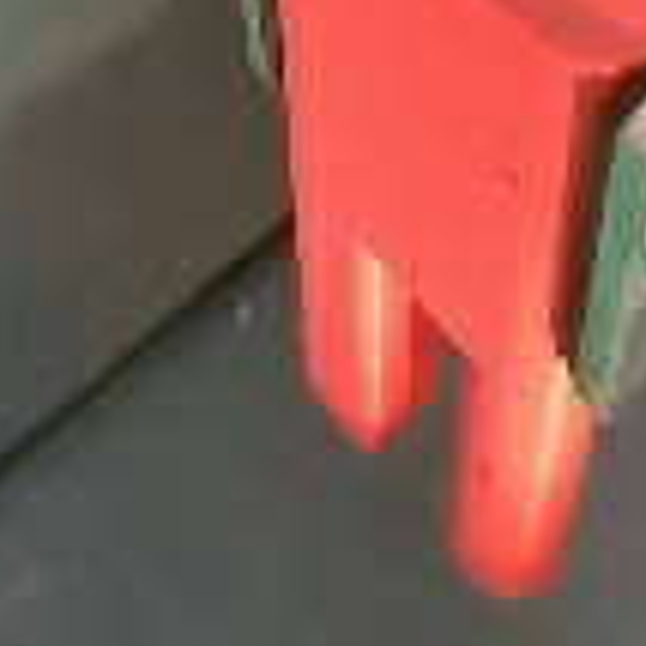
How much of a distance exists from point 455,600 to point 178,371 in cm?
10.2

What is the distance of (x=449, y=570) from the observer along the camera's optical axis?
258 mm

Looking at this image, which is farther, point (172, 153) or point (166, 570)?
point (172, 153)

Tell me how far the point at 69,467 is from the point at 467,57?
198 mm

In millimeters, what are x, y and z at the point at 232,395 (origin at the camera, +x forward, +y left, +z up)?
(291, 27, -17)

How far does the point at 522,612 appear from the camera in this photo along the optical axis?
0.823ft

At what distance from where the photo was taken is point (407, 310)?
0.176 metres

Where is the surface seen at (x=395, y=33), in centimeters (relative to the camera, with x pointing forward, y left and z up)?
(12.7, -1.0, 2.9)

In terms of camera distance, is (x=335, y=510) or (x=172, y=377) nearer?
(x=335, y=510)

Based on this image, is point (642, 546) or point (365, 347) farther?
point (642, 546)

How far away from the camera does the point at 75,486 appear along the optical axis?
10.99 inches

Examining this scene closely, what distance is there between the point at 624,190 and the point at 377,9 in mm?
42

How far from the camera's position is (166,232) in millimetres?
296

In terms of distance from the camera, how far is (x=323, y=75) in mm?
146

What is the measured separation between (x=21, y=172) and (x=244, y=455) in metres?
0.088

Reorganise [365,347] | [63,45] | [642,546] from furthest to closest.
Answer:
[63,45] > [642,546] > [365,347]

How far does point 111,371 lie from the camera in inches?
11.49

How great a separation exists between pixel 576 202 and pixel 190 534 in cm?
17.8

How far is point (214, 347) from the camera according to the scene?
0.300 meters

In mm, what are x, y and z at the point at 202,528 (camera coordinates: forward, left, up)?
(270, 34, -44)

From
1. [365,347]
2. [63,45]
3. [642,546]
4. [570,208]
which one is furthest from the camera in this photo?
[63,45]

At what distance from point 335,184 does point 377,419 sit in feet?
0.155

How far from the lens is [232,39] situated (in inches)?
11.99
